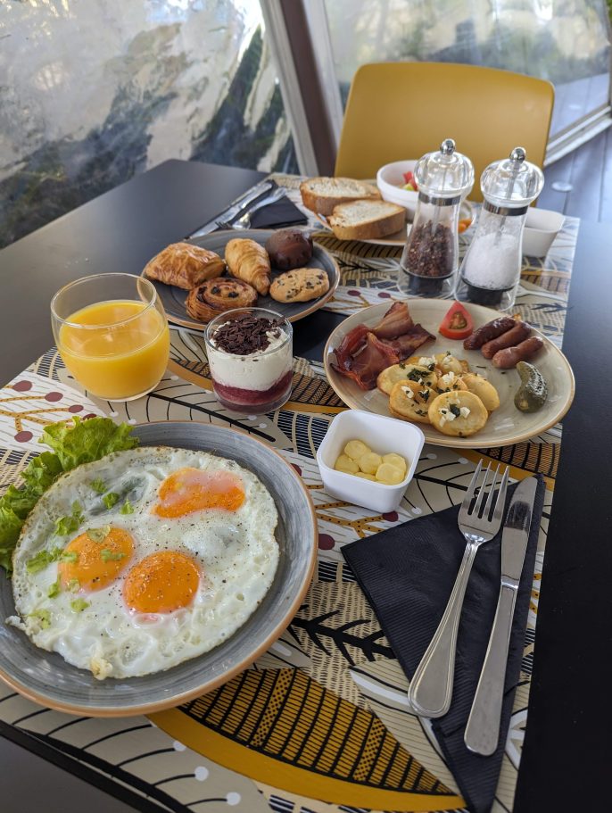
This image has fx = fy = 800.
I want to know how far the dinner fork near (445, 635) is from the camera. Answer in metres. Depth: 0.56 m.
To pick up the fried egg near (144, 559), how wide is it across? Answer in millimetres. Approximately 213 mm.
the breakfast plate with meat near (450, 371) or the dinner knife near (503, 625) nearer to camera The dinner knife, by the look of it.
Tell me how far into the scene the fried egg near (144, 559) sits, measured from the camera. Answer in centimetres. I'd estimate 60 cm.
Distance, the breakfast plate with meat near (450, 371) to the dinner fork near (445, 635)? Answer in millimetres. The distance is about 271 mm.
